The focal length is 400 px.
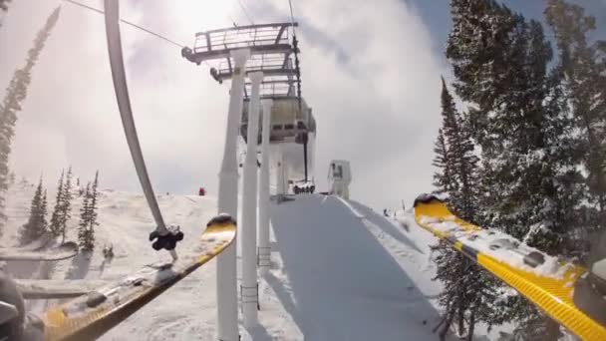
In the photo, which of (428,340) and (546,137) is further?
(428,340)

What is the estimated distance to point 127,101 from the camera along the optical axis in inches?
105

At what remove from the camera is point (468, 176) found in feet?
65.7

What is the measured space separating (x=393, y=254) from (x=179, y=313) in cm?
1438

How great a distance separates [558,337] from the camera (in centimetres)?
966

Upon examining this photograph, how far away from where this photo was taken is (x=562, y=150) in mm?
10297

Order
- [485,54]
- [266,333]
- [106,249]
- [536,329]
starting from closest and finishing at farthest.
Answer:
[536,329] → [485,54] → [266,333] → [106,249]

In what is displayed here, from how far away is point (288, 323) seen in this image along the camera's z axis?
16.2m

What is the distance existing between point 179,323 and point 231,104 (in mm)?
8486

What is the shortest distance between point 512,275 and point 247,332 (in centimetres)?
1372

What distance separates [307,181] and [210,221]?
32987 mm

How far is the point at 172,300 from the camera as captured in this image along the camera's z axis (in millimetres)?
16891

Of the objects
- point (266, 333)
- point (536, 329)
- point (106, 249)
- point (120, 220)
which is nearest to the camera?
point (536, 329)

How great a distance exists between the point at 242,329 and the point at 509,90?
1239 cm

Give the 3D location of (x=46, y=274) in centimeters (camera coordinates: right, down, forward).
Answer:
(-1246, 506, 1938)

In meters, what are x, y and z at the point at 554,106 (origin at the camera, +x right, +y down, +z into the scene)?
(6.95, -1.77, 11.02)

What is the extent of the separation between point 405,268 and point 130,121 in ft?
75.4

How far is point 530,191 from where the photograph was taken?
10.6 m

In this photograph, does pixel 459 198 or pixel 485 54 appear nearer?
pixel 485 54

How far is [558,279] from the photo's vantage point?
9.16ft

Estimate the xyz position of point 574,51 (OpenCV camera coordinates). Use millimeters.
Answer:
(8258, -3621, 12133)

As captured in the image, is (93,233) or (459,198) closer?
(459,198)

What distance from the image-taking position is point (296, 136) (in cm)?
3147
